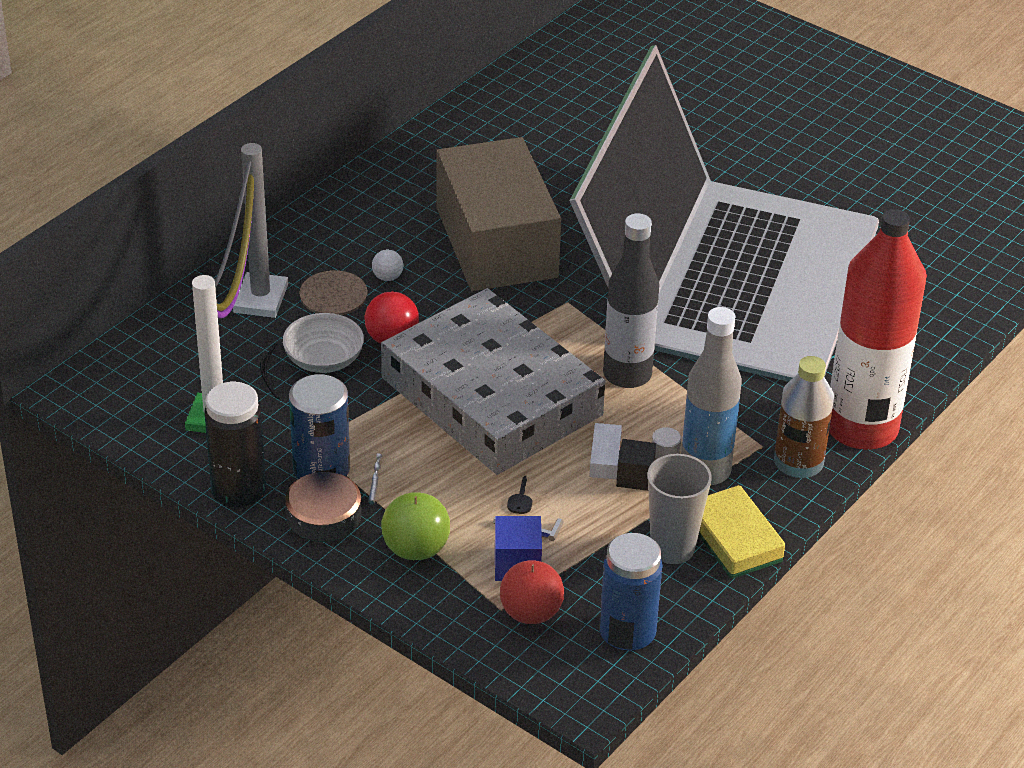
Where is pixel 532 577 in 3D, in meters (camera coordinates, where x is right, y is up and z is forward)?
(0.022, -0.207, 2.513)

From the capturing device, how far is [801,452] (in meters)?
2.70

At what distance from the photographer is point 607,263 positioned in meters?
2.84

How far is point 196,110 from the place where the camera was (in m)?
4.38

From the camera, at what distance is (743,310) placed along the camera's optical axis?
2936 millimetres

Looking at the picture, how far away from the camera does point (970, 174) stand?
3180 millimetres

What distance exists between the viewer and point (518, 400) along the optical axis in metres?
2.73

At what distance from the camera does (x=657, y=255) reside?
296.5cm

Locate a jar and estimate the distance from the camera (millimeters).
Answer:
(630, 591), 2457 millimeters

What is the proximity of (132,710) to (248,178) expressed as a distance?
0.89 meters

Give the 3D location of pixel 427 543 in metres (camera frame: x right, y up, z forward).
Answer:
(-0.093, -0.175, 2.575)

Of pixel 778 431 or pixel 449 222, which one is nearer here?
pixel 778 431

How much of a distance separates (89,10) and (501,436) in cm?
225.3

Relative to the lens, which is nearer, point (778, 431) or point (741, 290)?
point (778, 431)

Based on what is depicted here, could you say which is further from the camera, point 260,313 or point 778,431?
point 260,313

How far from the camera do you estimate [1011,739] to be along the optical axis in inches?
129.65

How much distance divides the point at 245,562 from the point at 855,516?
0.94 metres

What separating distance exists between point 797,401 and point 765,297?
12.56 inches
